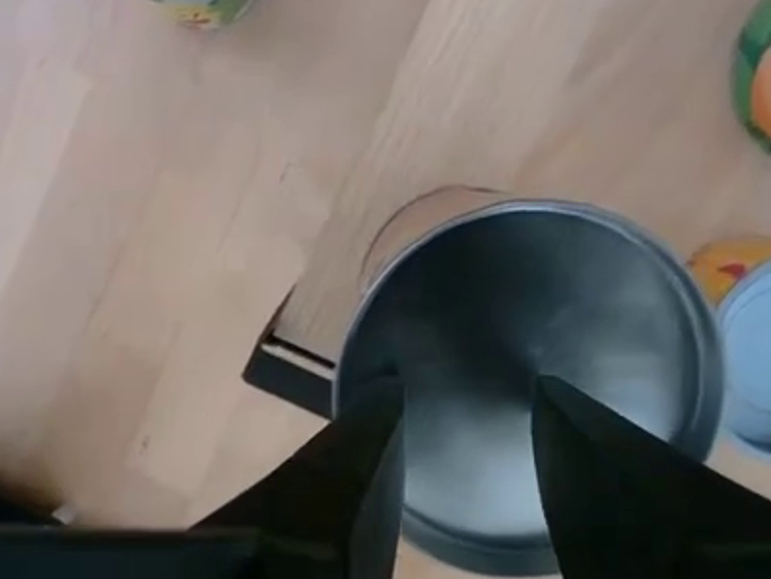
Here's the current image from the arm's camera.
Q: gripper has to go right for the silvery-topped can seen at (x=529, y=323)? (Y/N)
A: Y
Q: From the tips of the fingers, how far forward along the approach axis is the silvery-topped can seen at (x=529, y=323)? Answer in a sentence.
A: Only counting the approach direction, the silvery-topped can seen at (x=529, y=323) is forward of the fingertip plane by 0.014 metres.
